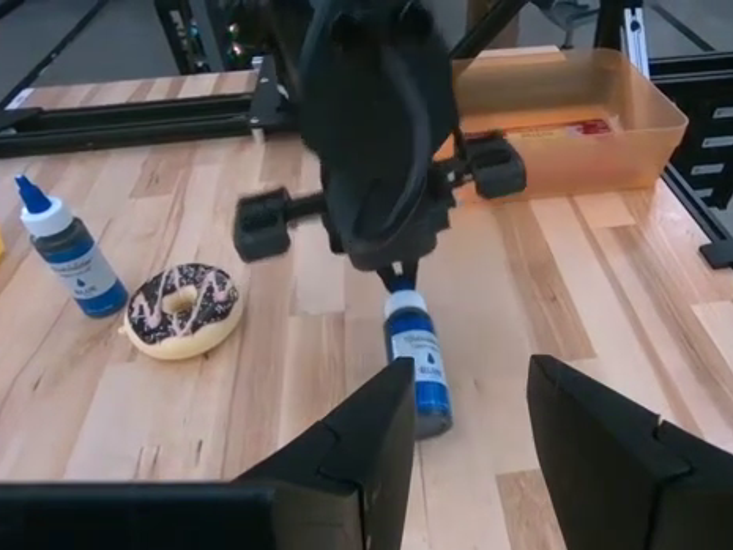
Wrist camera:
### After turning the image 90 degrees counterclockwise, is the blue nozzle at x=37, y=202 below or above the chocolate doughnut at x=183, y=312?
below

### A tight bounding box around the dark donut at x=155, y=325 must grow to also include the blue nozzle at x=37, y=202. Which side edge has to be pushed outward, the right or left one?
left

